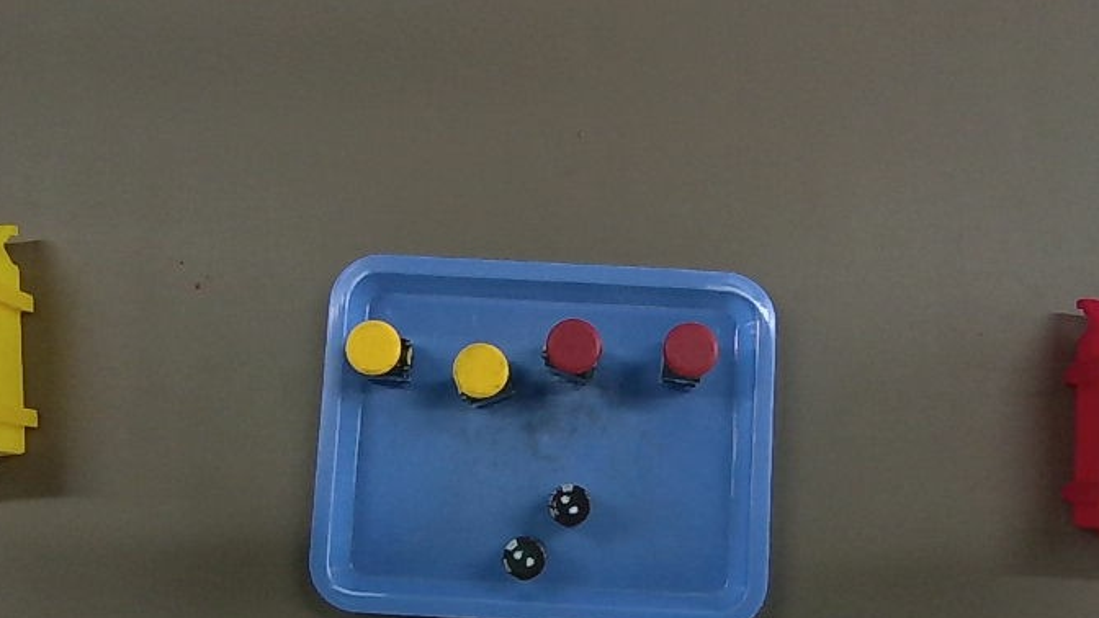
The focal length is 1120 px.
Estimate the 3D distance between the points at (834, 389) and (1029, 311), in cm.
16.3
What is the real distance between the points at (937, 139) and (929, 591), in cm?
34.9
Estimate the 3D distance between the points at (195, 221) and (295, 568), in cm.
28.1
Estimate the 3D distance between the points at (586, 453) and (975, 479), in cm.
29.5
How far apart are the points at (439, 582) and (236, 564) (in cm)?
15.4
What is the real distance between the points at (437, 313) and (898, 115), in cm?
39.4
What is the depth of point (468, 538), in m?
0.843
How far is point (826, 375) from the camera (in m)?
0.853
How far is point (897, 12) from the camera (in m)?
0.889
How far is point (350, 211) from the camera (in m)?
0.876
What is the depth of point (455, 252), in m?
0.867
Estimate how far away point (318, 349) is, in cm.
84.8
